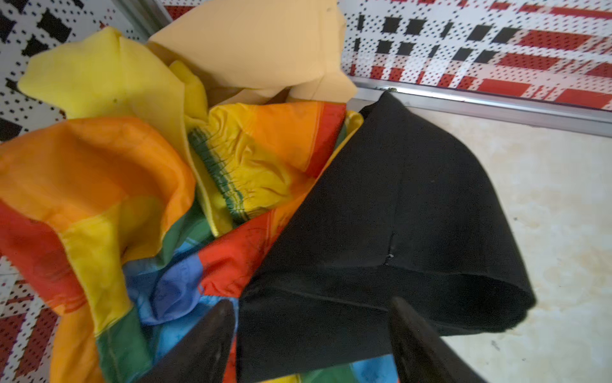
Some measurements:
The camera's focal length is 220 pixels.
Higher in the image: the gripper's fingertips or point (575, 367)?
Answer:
the gripper's fingertips
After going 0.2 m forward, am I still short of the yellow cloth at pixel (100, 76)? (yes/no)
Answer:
no
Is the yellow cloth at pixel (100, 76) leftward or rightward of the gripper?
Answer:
left
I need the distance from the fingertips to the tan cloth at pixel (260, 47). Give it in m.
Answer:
about 0.177 m
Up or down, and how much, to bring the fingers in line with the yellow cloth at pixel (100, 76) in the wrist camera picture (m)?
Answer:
0.086 m up
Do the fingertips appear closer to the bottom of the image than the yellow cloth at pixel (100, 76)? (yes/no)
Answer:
yes
